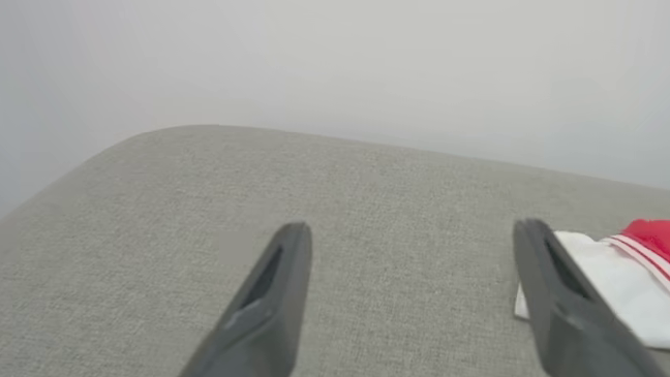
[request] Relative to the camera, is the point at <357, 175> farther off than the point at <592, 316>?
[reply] Yes
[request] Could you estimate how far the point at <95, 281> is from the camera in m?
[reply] The point at <95, 281> sits 0.332m from the camera.
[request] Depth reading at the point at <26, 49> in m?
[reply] The camera depth at the point at <26, 49> is 0.728m.
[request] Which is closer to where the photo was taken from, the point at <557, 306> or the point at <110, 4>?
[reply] Looking at the point at <557, 306> and the point at <110, 4>, the camera sits closer to the point at <557, 306>.
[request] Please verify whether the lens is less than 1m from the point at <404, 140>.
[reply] Yes
